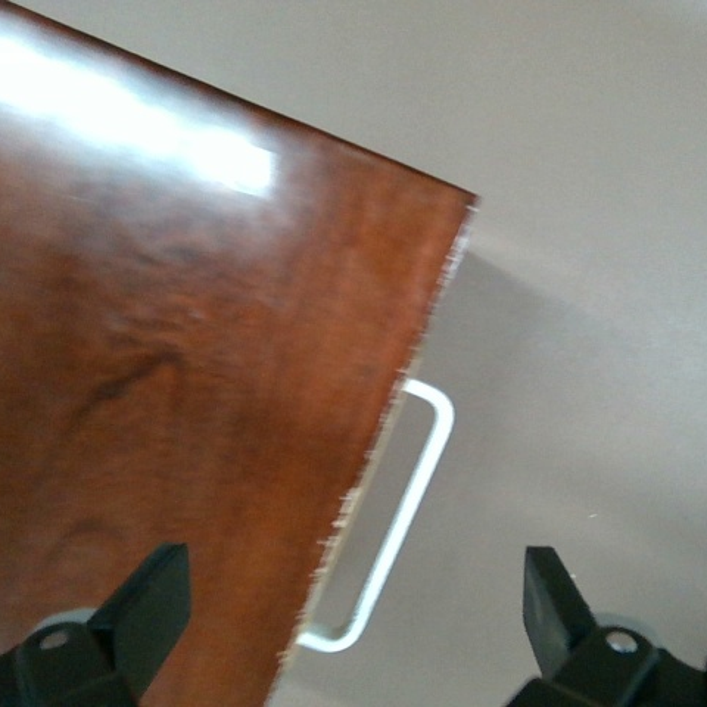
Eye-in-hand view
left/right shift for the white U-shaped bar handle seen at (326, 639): left 28 millimeters
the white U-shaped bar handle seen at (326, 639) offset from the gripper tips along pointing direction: 158 millimeters
